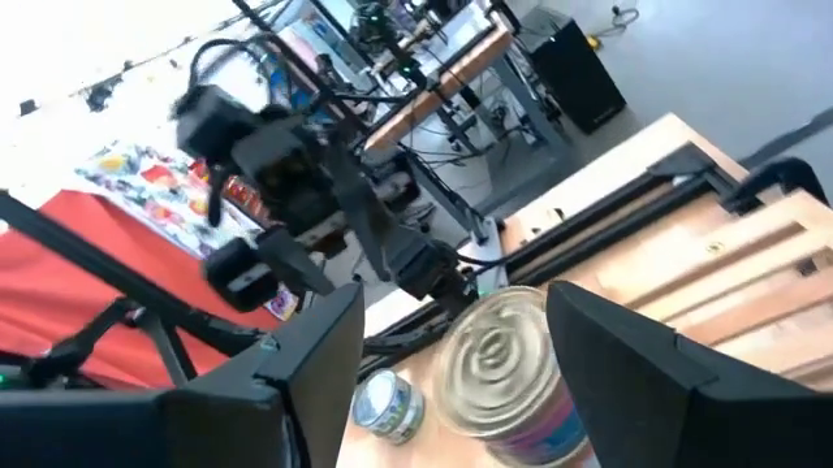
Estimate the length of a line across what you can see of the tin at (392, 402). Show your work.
Actual size: about 8.0 cm
Edge pixels: (371, 431), (407, 382)
Size in the image = sqrt((407 - 371)^2 + (431 - 382)^2) = 61 px
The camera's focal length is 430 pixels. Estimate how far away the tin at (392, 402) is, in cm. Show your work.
Distance from the camera = focal length * actual size / size in the image = 430 * 8.0 / 61 = 56.4 cm
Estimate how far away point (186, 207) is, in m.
2.76
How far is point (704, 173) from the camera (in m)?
0.49
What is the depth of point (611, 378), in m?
0.08
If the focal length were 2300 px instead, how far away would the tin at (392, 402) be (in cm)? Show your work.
Distance from the camera = focal length * actual size / size in the image = 2300 * 8.0 / 61 = 301.6 cm
